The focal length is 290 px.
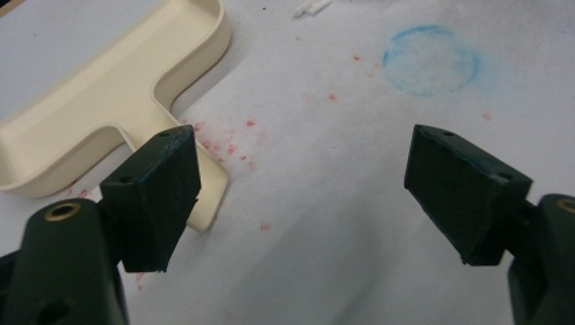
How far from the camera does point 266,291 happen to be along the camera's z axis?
0.116m

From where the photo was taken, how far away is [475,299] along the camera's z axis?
99 mm

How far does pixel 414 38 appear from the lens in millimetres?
158

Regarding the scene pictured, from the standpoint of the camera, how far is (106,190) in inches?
2.75

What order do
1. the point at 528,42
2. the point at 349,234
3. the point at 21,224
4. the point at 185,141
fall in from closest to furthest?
the point at 185,141 < the point at 349,234 < the point at 528,42 < the point at 21,224

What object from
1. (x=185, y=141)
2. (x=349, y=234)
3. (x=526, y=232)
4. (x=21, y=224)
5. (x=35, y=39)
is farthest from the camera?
(x=35, y=39)

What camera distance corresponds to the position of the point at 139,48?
0.703 ft

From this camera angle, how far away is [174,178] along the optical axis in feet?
0.284

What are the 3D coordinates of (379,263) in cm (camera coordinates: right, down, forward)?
(3.5, 3.8, 11.1)

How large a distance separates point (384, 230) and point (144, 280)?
0.348 ft

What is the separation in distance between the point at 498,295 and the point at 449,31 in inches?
5.06

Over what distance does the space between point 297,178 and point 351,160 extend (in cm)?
2.6

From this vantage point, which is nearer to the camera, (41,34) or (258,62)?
(258,62)

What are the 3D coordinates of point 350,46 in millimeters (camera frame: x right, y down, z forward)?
(36, -65, 166)

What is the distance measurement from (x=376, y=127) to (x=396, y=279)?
0.219 ft

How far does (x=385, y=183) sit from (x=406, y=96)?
0.047 meters

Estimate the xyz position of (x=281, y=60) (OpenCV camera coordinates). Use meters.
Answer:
(-0.003, -0.060, 0.174)

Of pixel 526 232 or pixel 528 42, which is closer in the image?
pixel 526 232

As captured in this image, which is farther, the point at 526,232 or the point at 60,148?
the point at 60,148

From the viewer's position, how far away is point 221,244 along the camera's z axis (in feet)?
0.423

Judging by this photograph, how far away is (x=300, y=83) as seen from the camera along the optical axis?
16.2 centimetres

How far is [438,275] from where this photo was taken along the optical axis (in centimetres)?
10.5

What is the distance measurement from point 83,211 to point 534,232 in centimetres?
10.3
